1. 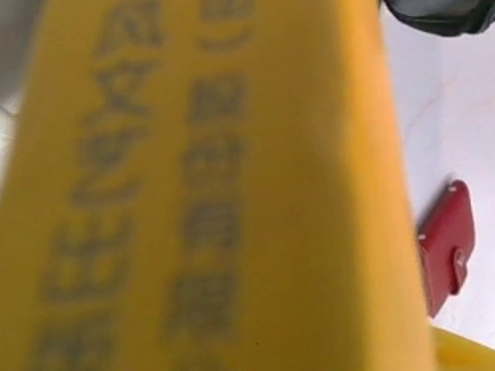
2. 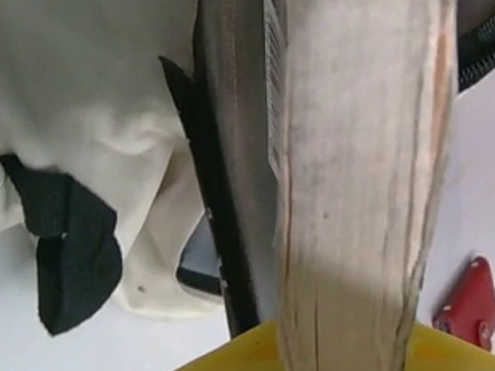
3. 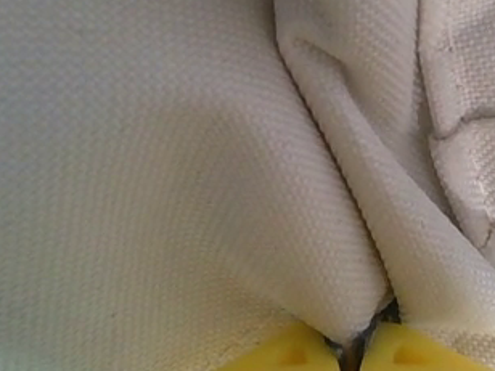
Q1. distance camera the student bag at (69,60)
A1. I'd say 0.076 m.

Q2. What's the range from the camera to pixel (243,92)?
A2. Depth: 0.079 m.

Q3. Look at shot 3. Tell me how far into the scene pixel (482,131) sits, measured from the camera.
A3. Maybe 0.091 m.

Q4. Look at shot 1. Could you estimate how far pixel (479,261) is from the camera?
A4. Pixel (479,261) sits about 0.629 m away.

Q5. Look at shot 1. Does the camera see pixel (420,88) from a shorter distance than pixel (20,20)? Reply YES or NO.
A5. NO.

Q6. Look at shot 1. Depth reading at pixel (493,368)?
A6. 0.074 m.

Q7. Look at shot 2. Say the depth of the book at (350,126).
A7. I'd estimate 0.054 m.

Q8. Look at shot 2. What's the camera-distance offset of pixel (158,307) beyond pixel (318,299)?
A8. Pixel (158,307) is farther by 0.261 m.

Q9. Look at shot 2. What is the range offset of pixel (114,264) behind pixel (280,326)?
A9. Around 0.205 m, I think.

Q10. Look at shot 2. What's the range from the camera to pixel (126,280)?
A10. 0.307 m or so.

